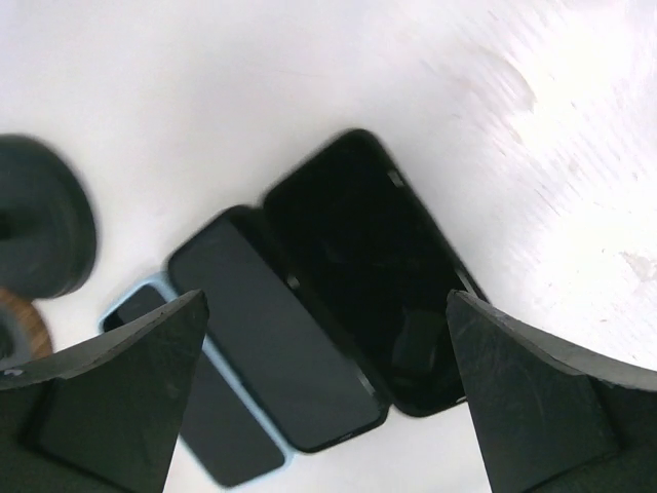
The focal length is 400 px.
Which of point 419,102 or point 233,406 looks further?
point 233,406

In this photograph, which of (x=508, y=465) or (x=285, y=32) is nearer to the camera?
(x=508, y=465)

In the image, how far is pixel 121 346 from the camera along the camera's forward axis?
0.09 m

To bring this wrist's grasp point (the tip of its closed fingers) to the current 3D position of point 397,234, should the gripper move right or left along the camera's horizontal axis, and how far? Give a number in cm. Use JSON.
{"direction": "right", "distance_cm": 3.4}

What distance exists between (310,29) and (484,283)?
5.80 inches

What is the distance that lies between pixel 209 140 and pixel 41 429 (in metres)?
0.18

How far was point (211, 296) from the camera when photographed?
23.4 centimetres

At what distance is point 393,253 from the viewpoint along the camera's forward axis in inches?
7.90

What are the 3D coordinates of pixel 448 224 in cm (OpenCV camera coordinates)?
(5.7, -1.4, 19.4)

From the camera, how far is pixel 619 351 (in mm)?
187

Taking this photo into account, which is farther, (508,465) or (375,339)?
(375,339)

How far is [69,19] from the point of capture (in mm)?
224

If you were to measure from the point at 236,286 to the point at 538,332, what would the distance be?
16.5cm

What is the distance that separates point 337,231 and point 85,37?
0.18 meters

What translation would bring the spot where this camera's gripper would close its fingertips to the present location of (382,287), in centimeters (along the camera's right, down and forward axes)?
(2.8, 0.0, 5.8)

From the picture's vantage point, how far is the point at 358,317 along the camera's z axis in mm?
215

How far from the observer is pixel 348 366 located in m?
0.22

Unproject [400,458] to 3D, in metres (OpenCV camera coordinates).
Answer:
(0.042, 0.122, 0.238)

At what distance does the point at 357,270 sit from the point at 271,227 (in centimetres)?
5.1

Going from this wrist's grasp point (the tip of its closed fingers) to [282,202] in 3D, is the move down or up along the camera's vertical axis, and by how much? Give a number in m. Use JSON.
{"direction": "up", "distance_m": 0.043}

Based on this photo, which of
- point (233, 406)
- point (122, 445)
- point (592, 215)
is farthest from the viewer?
point (233, 406)

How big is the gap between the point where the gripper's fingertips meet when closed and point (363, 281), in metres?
0.06

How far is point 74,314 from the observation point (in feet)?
0.94

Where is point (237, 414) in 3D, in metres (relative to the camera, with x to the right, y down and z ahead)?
(-0.058, 0.101, 0.250)

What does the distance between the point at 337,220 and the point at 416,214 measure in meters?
0.04

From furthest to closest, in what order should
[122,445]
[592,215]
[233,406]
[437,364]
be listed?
[233,406] → [437,364] → [592,215] → [122,445]

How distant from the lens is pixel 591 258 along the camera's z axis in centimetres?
17.9
